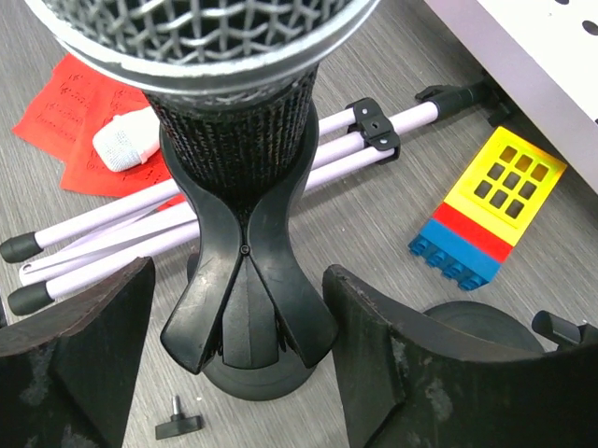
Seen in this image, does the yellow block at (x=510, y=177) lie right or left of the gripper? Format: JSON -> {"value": "right"}
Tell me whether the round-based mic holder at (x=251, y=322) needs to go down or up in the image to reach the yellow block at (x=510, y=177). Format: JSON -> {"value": "up"}
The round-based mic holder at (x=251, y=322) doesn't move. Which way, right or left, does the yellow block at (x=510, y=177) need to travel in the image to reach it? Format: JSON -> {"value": "left"}
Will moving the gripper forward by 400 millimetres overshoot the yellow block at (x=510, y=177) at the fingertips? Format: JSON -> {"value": true}
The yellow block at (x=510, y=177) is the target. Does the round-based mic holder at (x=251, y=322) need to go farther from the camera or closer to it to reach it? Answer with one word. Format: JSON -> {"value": "farther"}
